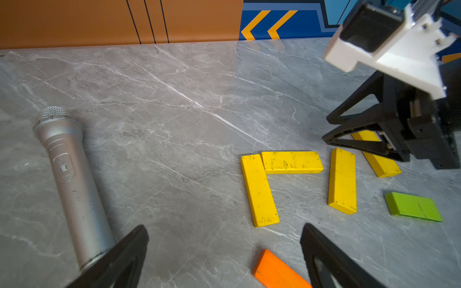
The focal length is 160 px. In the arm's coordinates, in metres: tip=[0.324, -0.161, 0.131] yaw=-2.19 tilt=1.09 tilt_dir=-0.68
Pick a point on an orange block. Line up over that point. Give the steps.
Orange block: pixel (272, 272)
Where the gripper would land: (215, 247)
Error right in the picture ≈ 0.061 m
Error up in the picture ≈ -0.023 m
Picture right, in the arm's axes = (cos(yaw), sin(yaw)) = (cos(-2.19), sin(-2.19)) = (-0.580, -0.814)
Picture up, in the arm's axes = (-sin(yaw), cos(yaw)) = (0.814, -0.580)
Move = error right · picture right + error up · picture up = 0.061 · (-0.580, -0.814) + (-0.023) · (0.814, -0.580) = (-0.054, -0.036) m
Goal = tip + move = (0.324, -0.161) + (-0.054, -0.036) = (0.270, -0.197) m
Length of the move = √((-0.054)² + (-0.036)²) = 0.065 m
Lined up to begin with (within 0.02 m)? 0.065 ≥ 0.02, so no
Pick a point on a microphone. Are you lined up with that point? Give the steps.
Microphone: pixel (58, 133)
Where the gripper would land: (215, 247)
Error right in the picture ≈ -0.210 m
Error up in the picture ≈ 0.116 m
Picture right, in the arm's axes = (cos(yaw), sin(yaw)) = (cos(-2.19), sin(-2.19)) = (-0.580, -0.814)
Picture up, in the arm's axes = (-sin(yaw), cos(yaw)) = (0.814, -0.580)
Move = error right · picture right + error up · picture up = -0.210 · (-0.580, -0.814) + 0.116 · (0.814, -0.580) = (0.216, 0.104) m
Goal = tip + move = (0.324, -0.161) + (0.216, 0.104) = (0.540, -0.057) m
Length of the move = √(0.216² + 0.104²) = 0.240 m
Lined up (within 0.02 m)? 0.240 ≥ 0.02, so no
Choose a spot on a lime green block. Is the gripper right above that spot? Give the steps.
Lime green block: pixel (405, 205)
Where the gripper would land: (215, 247)
Error right in the picture ≈ 0.261 m
Error up in the picture ≈ 0.046 m
Picture right, in the arm's axes = (cos(yaw), sin(yaw)) = (cos(-2.19), sin(-2.19)) = (-0.580, -0.814)
Picture up, in the arm's axes = (-sin(yaw), cos(yaw)) = (0.814, -0.580)
Move = error right · picture right + error up · picture up = 0.261 · (-0.580, -0.814) + 0.046 · (0.814, -0.580) = (-0.114, -0.239) m
Goal = tip + move = (0.324, -0.161) + (-0.114, -0.239) = (0.210, -0.400) m
Length of the move = √((-0.114)² + (-0.239)²) = 0.265 m
Lined up (within 0.02 m)? 0.265 ≥ 0.02, so no
